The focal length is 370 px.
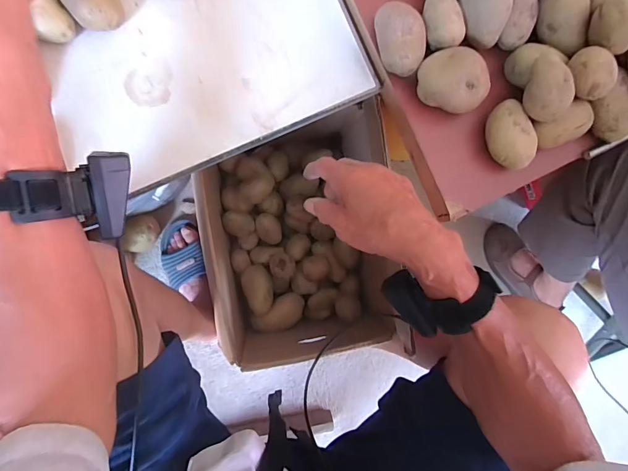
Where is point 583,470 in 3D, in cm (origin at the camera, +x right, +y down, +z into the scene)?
(21.5, 18.7, 29.8)

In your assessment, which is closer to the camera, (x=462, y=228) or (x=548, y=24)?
(x=548, y=24)

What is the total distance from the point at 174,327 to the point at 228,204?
0.987 feet

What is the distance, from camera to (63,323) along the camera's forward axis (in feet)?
0.901

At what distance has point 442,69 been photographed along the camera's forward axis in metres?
0.405

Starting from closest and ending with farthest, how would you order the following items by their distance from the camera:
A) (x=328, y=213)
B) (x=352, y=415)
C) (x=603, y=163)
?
1. (x=328, y=213)
2. (x=603, y=163)
3. (x=352, y=415)

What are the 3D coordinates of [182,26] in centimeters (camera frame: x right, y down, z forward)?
(-15.0, -24.0, 42.8)

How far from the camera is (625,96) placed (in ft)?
1.436

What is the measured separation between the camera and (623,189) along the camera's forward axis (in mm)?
555

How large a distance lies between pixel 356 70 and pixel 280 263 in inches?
15.14

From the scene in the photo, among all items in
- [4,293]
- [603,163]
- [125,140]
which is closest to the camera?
[4,293]

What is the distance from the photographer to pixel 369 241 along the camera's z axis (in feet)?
1.103

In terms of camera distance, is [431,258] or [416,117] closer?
[431,258]

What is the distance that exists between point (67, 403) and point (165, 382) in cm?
12.2

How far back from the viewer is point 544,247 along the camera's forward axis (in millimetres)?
747

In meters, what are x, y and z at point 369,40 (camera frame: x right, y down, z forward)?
(0.067, -0.235, 0.450)

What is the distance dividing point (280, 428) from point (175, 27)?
0.528 m

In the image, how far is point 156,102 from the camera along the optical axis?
42.4 cm

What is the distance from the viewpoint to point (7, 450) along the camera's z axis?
0.795 ft

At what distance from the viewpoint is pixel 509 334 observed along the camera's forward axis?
0.323 metres

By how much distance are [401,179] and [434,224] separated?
62mm

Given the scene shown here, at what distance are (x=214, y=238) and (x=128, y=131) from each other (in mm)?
222

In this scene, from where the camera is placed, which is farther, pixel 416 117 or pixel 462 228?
pixel 462 228
